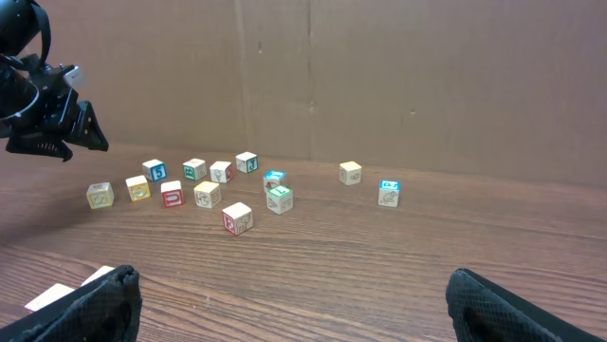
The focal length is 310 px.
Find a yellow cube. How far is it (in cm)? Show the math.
Location: (137, 185)
Endpoints: (135, 176), (141, 198)
Size in the image = √((141 − 135)² + (198 − 176)²) = 23 px
Real size ≈ 3.9 cm
Depth = focal length × real size ÷ size in the image = 310 × 3.9 ÷ 23 = 52.6 cm
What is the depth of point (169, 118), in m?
0.72
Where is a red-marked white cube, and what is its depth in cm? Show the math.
Location: (172, 191)
Endpoints: (169, 181), (174, 206)
Size in the image = √((174 − 169)² + (206 − 181)²) = 25 px
Real size ≈ 4.0 cm
Depth = focal length × real size ÷ size in the image = 310 × 4.0 ÷ 25 = 49.6 cm
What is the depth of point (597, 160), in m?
0.50
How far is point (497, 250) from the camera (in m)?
0.38
